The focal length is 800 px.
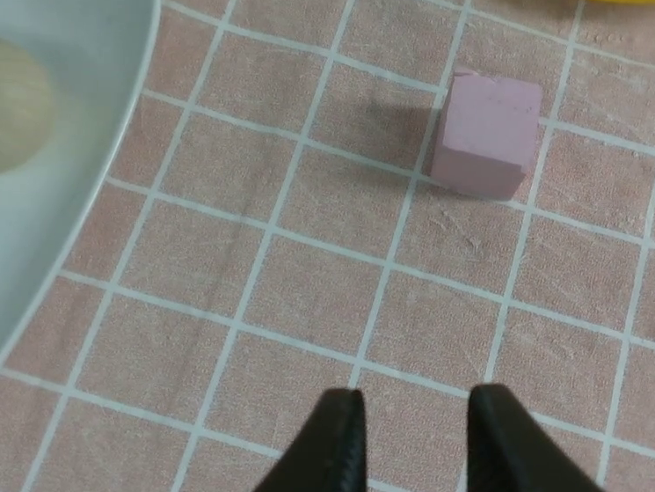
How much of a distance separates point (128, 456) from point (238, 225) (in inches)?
3.64

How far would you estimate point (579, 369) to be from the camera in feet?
0.971

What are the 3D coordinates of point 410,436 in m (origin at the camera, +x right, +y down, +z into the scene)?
(0.030, 0.069, 0.288)

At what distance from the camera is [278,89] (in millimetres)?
331

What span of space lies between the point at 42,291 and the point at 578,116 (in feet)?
0.719

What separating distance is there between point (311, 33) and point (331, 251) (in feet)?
0.317

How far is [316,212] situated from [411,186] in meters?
0.039

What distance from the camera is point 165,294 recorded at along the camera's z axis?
30.3 centimetres

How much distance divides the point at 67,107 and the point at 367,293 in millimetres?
138

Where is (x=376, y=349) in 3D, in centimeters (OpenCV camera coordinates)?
(1.8, 3.9, 29.8)

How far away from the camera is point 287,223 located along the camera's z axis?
0.313 metres

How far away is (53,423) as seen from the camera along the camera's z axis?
287 millimetres

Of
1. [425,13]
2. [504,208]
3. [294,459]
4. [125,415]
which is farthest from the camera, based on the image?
[425,13]

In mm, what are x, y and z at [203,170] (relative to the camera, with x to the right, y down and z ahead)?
(-49, -30, 320)

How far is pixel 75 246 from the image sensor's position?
1.011ft

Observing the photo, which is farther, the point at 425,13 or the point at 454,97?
the point at 425,13

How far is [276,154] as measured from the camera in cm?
32.2

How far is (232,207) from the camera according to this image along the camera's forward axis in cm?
31.5

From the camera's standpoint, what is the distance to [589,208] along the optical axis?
31.6 centimetres

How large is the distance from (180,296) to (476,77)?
138 mm

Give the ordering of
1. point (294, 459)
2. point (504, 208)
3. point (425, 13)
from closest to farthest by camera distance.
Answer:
point (294, 459)
point (504, 208)
point (425, 13)

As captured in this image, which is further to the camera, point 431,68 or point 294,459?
point 431,68

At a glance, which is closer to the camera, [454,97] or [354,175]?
[454,97]
